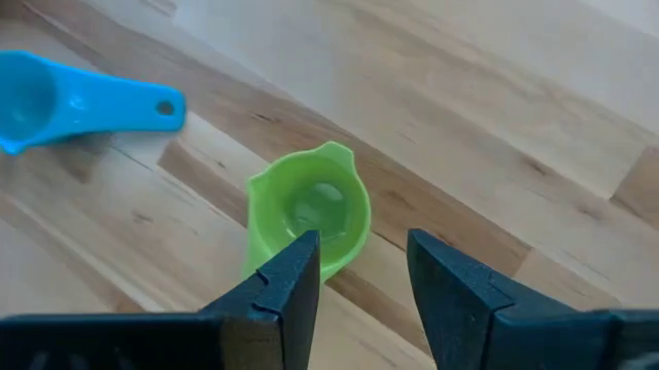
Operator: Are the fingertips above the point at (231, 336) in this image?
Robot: yes
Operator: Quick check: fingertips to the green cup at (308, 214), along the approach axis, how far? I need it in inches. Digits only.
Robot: 3.7
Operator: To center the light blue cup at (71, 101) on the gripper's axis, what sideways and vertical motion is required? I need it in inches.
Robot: left by 7.0 and up by 1.3
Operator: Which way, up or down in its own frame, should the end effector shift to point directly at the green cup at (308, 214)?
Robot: down
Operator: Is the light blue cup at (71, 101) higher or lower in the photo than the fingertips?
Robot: higher
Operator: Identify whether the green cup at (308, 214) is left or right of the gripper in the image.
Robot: left
